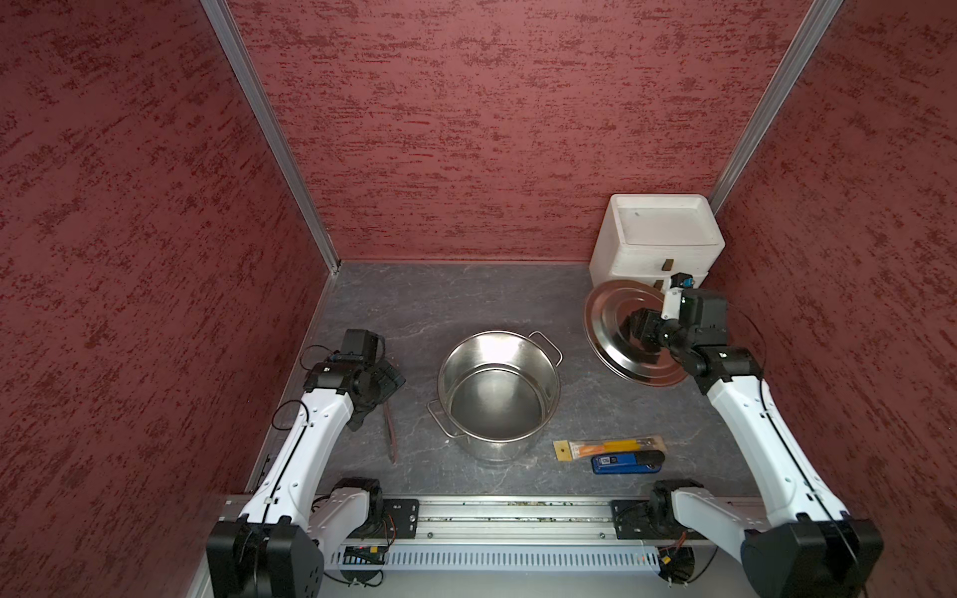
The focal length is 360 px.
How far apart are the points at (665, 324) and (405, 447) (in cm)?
63.5
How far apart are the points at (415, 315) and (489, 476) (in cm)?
50.0
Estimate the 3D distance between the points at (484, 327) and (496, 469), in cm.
40.0
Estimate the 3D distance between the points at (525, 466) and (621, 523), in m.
0.222
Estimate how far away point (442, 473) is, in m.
0.814
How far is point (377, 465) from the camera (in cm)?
82.4
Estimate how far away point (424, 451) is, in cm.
84.5
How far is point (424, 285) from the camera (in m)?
1.175
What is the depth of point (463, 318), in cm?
108.4
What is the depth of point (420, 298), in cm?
113.9
